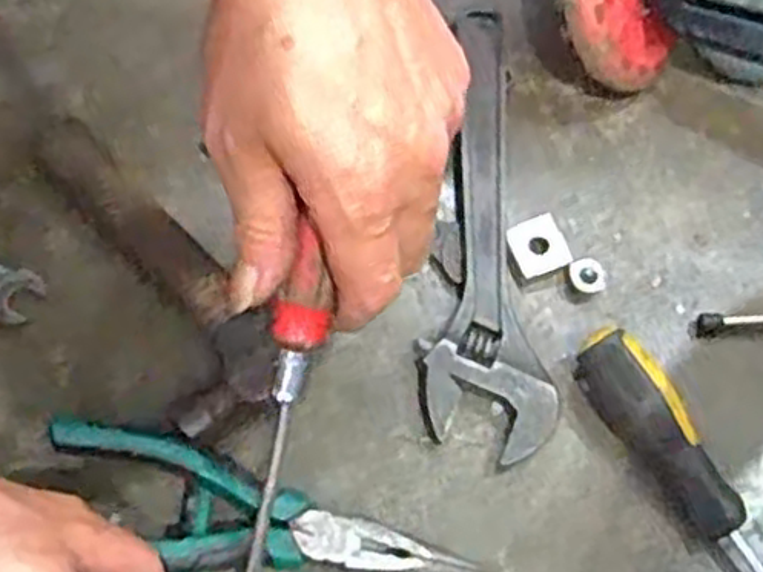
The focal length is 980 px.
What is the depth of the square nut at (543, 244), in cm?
48.1
